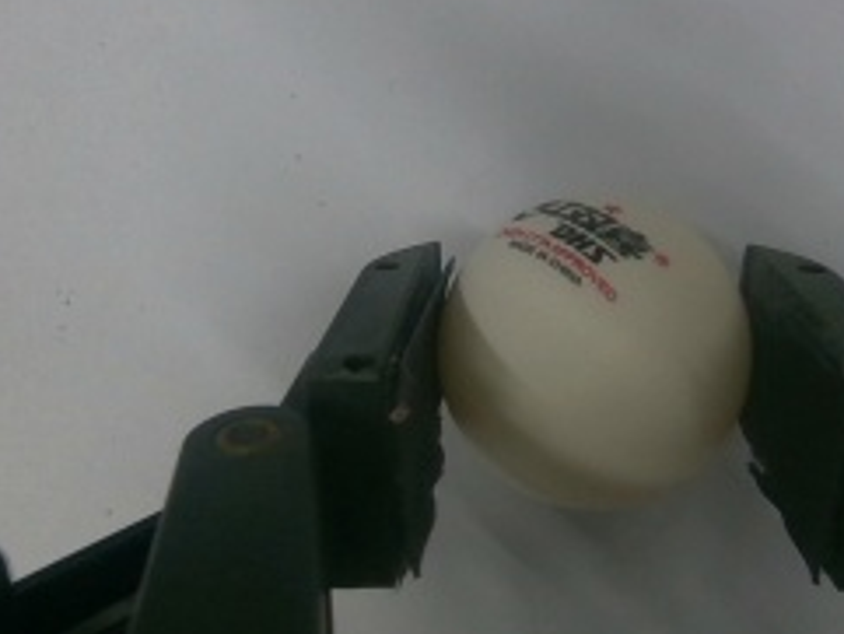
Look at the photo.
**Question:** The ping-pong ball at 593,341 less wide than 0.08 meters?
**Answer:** yes

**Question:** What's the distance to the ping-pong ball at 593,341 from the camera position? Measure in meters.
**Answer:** 0.08 meters

